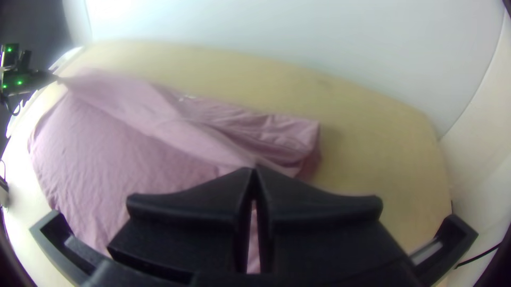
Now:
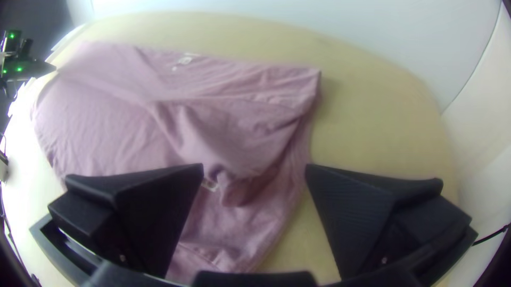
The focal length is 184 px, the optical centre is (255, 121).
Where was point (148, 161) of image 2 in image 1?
hidden
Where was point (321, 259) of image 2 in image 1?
out of view
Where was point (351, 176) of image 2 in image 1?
on the gripper
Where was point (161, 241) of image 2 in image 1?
on the gripper
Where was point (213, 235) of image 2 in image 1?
out of view
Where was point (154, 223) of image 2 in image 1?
on the gripper
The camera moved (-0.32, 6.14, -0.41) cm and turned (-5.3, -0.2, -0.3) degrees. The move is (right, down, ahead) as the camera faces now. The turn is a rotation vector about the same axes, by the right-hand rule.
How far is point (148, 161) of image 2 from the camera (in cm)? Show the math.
Match in image 1: hidden, so can't triangulate
Estimated depth ≈ 16.5 cm
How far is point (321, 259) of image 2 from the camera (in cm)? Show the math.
Match in image 1: out of view, so can't triangulate
Estimated depth ≈ 12.1 cm
